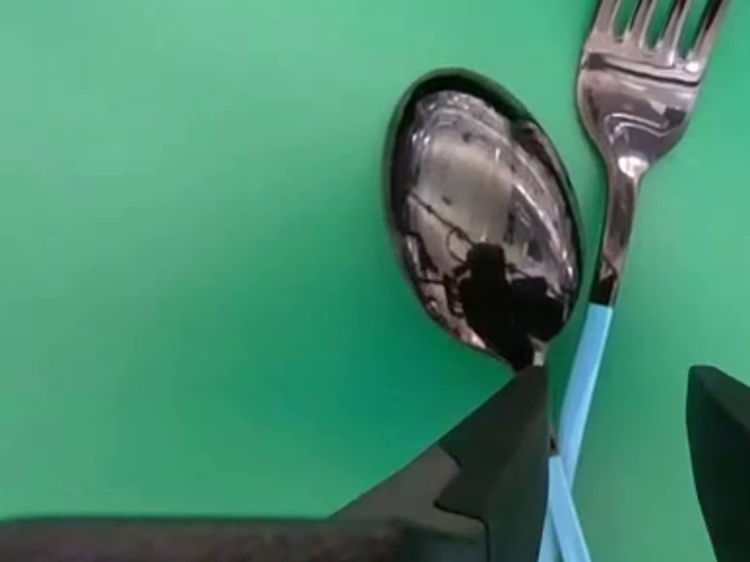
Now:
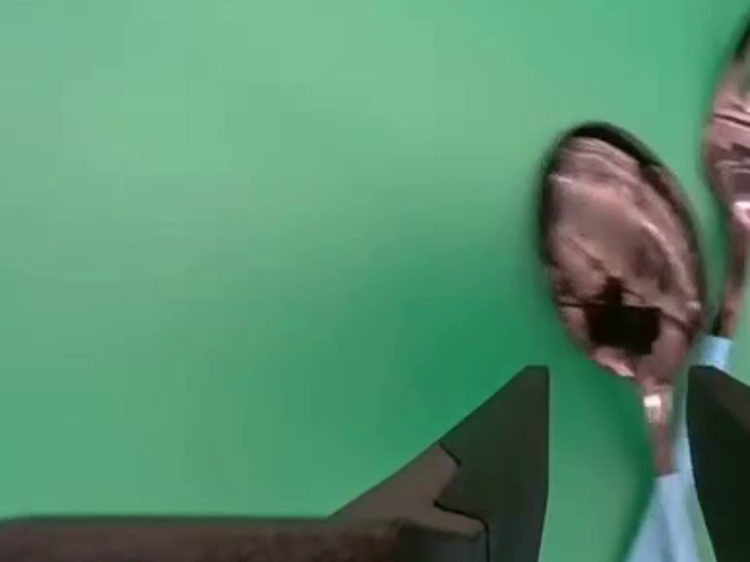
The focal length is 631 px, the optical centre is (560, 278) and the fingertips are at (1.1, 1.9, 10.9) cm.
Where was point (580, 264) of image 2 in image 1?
[441, 233]
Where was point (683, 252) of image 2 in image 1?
[555, 217]
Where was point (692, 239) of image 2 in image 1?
[566, 202]
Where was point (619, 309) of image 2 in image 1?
[501, 282]
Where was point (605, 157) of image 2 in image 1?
[471, 115]
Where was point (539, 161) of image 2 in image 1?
[396, 116]
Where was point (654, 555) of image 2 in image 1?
[548, 539]
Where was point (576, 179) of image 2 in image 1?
[437, 138]
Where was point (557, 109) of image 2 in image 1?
[417, 55]
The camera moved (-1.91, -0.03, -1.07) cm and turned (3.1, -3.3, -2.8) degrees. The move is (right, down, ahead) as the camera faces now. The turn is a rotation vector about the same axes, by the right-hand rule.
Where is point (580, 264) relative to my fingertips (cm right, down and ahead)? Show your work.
Match in image 1: (441, 233)
Lens distortion: small
Corrected for the turn = (441, 233) rotated by (-3.1, 3.3, 2.8) degrees = (480, 263)
Shift in x = 480 - 580 = -100 px
Pixels from centre = 480 - 560 = -80 px
Depth = (focal length × move right - pixels from centre × move ahead) / shift = (631 × (-1.91) - (-80) × (-1.07)) / (-100) = (-1205.21 - 85.6) / (-100) = -1290.81 / (-100) = 12.9 cm
Right of the camera = (x - centre x) × depth / focal length = (580 - 560) × 12.9 / 631 = 0.4 cm
Down from the camera = (y - centre y) × depth / focal length = (264 - 278) × 12.9 / 631 = -0.3 cm
From the fingertips = (right, down, depth) - fingertips = (0.4, -0.3, 12.9) - (1.1, 1.9, 10.9) = (-0.7, -2.2, 2.0) cm
Between the fingers? no
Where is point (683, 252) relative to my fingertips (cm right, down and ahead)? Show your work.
Match in image 1: (555, 217)
Lens distortion: small
Corrected for the turn = (555, 217) rotated by (-3.1, 3.3, 2.8) degrees = (593, 252)
Shift in x = 593 - 683 = -90 px
Pixels from centre = 593 - 560 = 33 px
Depth = (focal length × move right - pixels from centre × move ahead) / shift = (631 × (-1.91) - 33 × (-1.07)) / (-90) = (-1205.21 - (-35.31)) / (-90) = -1169.9 / (-90) = 13.0 cm
Right of the camera = (x - centre x) × depth / focal length = (683 - 560) × 13.0 / 631 = 2.5 cm
Down from the camera = (y - centre y) × depth / focal length = (252 - 278) × 13.0 / 631 = -0.5 cm
From the fingertips = (right, down, depth) - fingertips = (2.5, -0.5, 13.0) - (1.1, 1.9, 10.9) = (1.4, -2.4, 2.1) cm
Between the fingers? no
